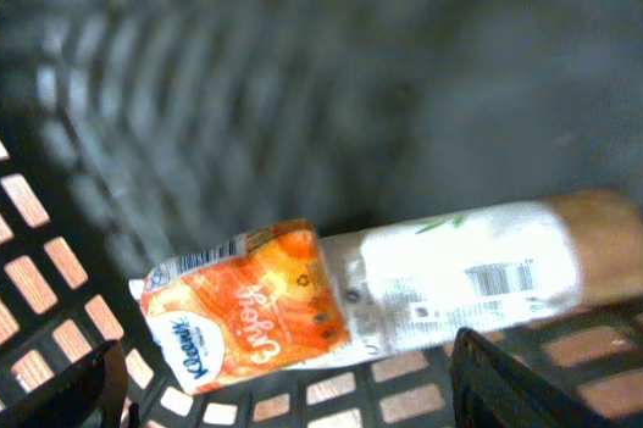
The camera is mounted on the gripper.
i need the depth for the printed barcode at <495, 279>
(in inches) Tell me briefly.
6.5 inches, roughly.

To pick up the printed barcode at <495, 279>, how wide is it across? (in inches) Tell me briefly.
I'd put it at 0.5 inches.

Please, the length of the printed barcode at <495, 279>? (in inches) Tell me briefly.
Looks like 1.0 inches.

